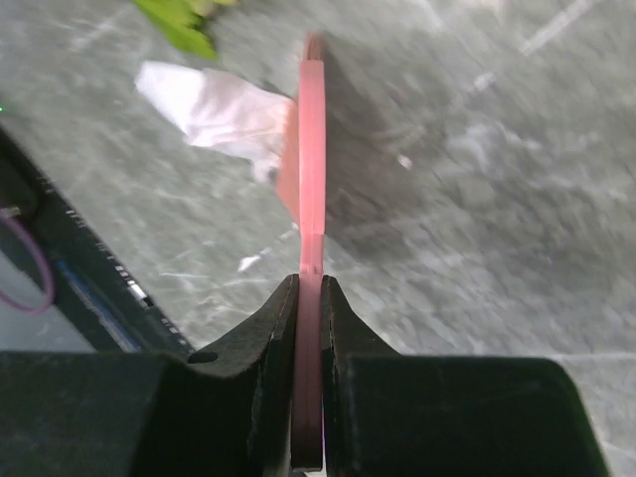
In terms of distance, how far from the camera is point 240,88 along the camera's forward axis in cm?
23.2

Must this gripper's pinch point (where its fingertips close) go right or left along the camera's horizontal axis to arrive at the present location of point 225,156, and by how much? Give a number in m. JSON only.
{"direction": "left", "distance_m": 0.063}

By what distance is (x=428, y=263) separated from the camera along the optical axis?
243mm

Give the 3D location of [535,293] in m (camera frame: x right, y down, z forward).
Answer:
(0.123, 0.034, 0.227)

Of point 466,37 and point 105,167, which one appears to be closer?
point 466,37

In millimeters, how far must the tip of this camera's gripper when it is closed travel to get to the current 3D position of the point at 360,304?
130

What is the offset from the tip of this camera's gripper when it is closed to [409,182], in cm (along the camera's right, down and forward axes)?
(5.5, -5.0, 7.8)

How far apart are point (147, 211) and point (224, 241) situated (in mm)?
71

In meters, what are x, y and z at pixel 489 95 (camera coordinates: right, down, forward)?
(0.083, -0.071, 0.196)

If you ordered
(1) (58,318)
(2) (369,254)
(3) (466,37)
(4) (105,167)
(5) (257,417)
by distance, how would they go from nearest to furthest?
1. (5) (257,417)
2. (3) (466,37)
3. (2) (369,254)
4. (4) (105,167)
5. (1) (58,318)

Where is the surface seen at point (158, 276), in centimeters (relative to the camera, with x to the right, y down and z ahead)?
(-14.4, 3.5, 33.5)

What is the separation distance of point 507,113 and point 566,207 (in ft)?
0.193

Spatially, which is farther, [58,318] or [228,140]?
[58,318]

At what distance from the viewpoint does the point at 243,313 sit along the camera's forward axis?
1.037 feet

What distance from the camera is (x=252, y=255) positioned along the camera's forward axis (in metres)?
0.289

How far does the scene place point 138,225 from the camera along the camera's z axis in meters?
0.319

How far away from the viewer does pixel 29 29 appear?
0.281 metres

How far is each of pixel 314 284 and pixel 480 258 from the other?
13.6 cm

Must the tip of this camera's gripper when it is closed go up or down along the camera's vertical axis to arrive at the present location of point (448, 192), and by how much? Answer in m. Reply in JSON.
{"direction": "up", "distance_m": 0.043}

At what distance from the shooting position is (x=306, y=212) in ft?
0.464

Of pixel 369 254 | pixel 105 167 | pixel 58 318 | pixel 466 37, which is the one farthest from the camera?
pixel 58 318

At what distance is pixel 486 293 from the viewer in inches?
9.35

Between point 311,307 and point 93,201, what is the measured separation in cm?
28.2

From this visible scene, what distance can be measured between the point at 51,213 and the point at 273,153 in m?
0.243

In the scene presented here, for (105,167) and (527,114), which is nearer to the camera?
(527,114)

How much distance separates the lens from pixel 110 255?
345 mm
